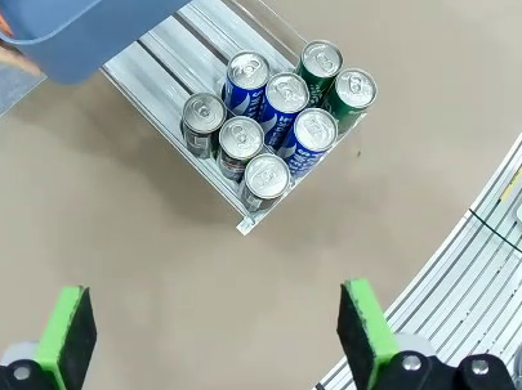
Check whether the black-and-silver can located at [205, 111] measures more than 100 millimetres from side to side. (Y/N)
N.
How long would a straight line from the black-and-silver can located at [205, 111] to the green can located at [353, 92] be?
About 178 millimetres.
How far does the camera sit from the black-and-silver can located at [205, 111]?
About 539 millimetres.
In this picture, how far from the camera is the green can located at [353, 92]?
About 533 millimetres.
